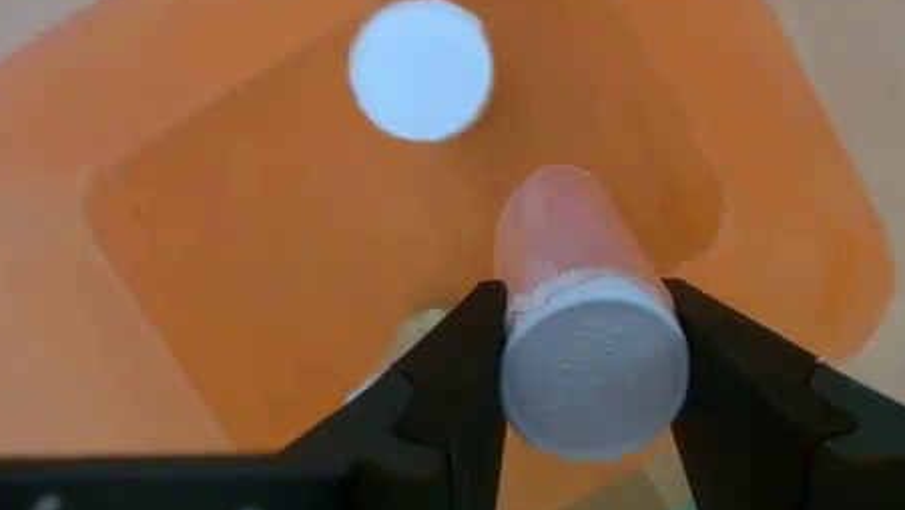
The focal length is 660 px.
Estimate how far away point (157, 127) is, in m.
0.19
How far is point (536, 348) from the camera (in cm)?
8.5
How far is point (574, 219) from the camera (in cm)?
11.8
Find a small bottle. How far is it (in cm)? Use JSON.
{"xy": [594, 374], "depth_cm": 8.6}
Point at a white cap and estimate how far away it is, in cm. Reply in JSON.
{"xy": [420, 63], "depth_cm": 12.2}
